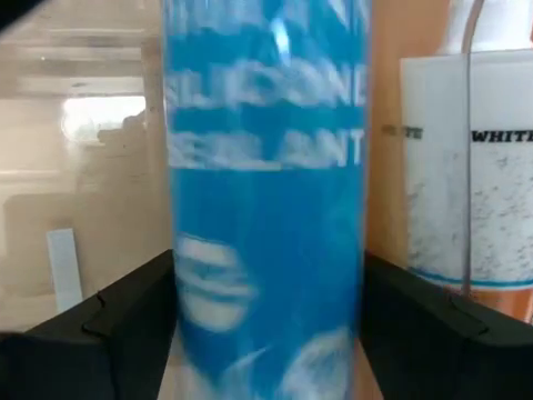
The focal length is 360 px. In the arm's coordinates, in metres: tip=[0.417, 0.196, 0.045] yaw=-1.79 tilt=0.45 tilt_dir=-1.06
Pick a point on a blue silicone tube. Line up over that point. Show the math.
Blue silicone tube: at (262, 200)
Going straight down, the gripper lands at: (266, 265)
Offset right in the picture: about -0.016 m
Offset up in the picture: about 0.021 m
Picture right, in the arm's axes = (cos(yaw), sin(yaw)) = (cos(-1.79), sin(-1.79)) = (-0.217, -0.976)
Picture up, in the arm's axes = (-sin(yaw), cos(yaw)) = (0.976, -0.217)
Move = offset right * picture right + offset up * picture up = -0.016 * (-0.217, -0.976) + 0.021 * (0.976, -0.217) = (0.024, 0.011) m
New position = tip + move = (0.417, 0.196) + (0.024, 0.011) = (0.441, 0.207) m
Distance to move = sqrt(0.024^2 + 0.011^2) = 0.026 m
Lined up already (within 0.02 m)? 0.026 >= 0.02, so no
